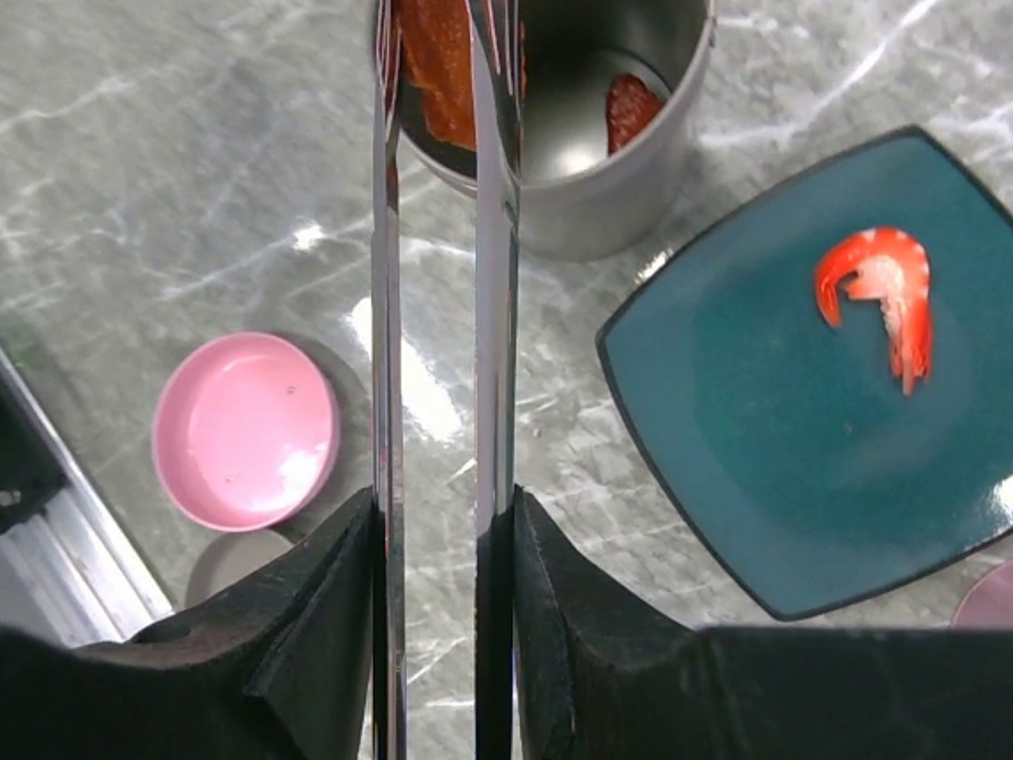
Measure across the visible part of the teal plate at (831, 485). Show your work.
Actual size ≈ 18.6 cm
Opposite edges: (757, 201), (947, 562)
Size in the image = √((947 − 757)² + (562 − 201)²) = 408 px
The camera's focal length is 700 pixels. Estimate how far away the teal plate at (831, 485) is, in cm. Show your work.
Depth = focal length × actual size / size in the image = 700 × 18.6 / 408 = 31.9 cm
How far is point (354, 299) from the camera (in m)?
0.395
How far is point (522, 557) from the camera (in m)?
0.108
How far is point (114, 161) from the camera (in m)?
0.429
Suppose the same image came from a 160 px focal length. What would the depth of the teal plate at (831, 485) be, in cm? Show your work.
Depth = focal length × actual size / size in the image = 160 × 18.6 / 408 = 7.3 cm
